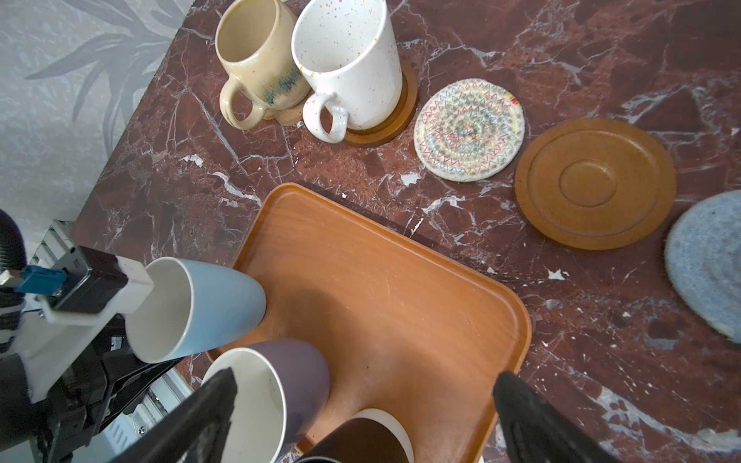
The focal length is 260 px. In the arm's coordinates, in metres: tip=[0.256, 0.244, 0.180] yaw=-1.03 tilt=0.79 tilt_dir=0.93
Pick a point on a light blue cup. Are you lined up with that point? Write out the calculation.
Light blue cup: at (212, 305)
Spot straight below the gripper: (420, 332)
Error right in the image: about -0.170 m
Error up in the image: about 0.025 m
Image right, in the arm's axes = (cos(yaw), sin(yaw)) = (cos(-1.03), sin(-1.03)) = (0.515, -0.857)
Image up, in the arm's axes = (-sin(yaw), cos(yaw)) = (0.857, 0.515)
Move = error right * image right + error up * image up = -0.170 * (0.515, -0.857) + 0.025 * (0.857, 0.515) = (-0.066, 0.159) m
New position = tip + move = (0.256, 0.244) + (-0.066, 0.159) = (0.190, 0.403) m
Length of the move = sqrt((-0.066)^2 + 0.159^2) = 0.172 m
Lined up (within 0.02 m)? 0.172 >= 0.02, so no
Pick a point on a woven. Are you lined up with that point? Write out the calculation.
Woven: at (469, 128)
Spot straight below the gripper: (420, 332)
Error right in the image: about 0.061 m
Error up in the image: about 0.187 m
Image right, in the arm's axes = (cos(yaw), sin(yaw)) = (cos(-1.03), sin(-1.03)) = (0.515, -0.857)
Image up, in the arm's axes = (-sin(yaw), cos(yaw)) = (0.857, 0.515)
Move = error right * image right + error up * image up = 0.061 * (0.515, -0.857) + 0.187 * (0.857, 0.515) = (0.192, 0.044) m
New position = tip + move = (0.256, 0.244) + (0.192, 0.044) = (0.448, 0.288) m
Length of the move = sqrt(0.192^2 + 0.044^2) = 0.197 m
Lined up (within 0.02 m)? 0.197 >= 0.02, so no
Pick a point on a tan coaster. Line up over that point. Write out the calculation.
Tan coaster: at (288, 116)
Spot straight below the gripper: (420, 332)
Error right in the image: about -0.158 m
Error up in the image: about 0.254 m
Image right, in the arm's axes = (cos(yaw), sin(yaw)) = (cos(-1.03), sin(-1.03)) = (0.515, -0.857)
Image up, in the arm's axes = (-sin(yaw), cos(yaw)) = (0.857, 0.515)
Move = error right * image right + error up * image up = -0.158 * (0.515, -0.857) + 0.254 * (0.857, 0.515) = (0.136, 0.266) m
New position = tip + move = (0.256, 0.244) + (0.136, 0.266) = (0.392, 0.510) m
Length of the move = sqrt(0.136^2 + 0.266^2) = 0.299 m
Lined up before the move (within 0.02 m)? 0.299 >= 0.02, so no
